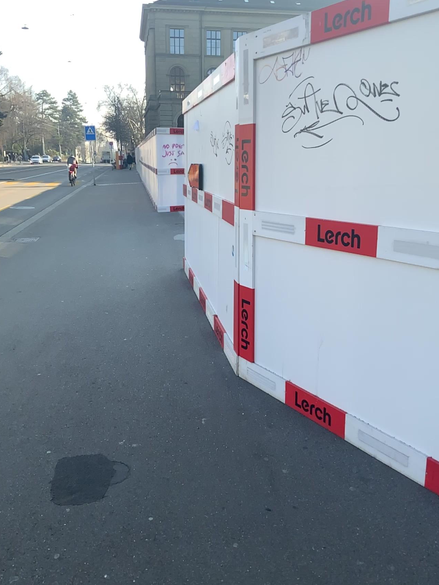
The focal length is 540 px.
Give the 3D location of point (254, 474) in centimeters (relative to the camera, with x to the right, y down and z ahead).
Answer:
(16, 85, 257)

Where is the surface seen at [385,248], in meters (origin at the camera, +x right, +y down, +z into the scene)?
(0.76, -0.20, 2.47)

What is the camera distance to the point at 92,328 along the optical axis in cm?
471

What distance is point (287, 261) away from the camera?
3107 millimetres

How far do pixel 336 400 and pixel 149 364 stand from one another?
59.6 inches

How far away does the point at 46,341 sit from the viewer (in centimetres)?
442

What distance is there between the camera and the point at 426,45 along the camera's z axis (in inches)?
83.7

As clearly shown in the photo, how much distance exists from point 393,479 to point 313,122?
1764 mm

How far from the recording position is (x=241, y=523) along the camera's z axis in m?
2.23

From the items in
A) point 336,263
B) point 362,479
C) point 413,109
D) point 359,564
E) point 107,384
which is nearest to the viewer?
point 359,564

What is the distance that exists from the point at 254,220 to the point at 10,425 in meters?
1.86

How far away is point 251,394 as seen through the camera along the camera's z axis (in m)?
3.39

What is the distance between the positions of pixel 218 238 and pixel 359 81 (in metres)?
2.04

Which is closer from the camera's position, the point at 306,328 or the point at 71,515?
the point at 71,515

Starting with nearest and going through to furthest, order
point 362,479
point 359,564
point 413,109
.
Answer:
point 359,564, point 413,109, point 362,479

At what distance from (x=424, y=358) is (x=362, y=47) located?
1408 mm

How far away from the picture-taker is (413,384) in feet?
8.03

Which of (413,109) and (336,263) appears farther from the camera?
(336,263)

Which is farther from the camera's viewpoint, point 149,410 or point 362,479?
point 149,410

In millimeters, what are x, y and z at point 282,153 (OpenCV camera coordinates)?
(350, -770, 2994)

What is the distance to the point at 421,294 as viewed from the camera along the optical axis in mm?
2348

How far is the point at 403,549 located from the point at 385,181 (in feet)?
4.90

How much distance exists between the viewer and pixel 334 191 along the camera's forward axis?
269 cm
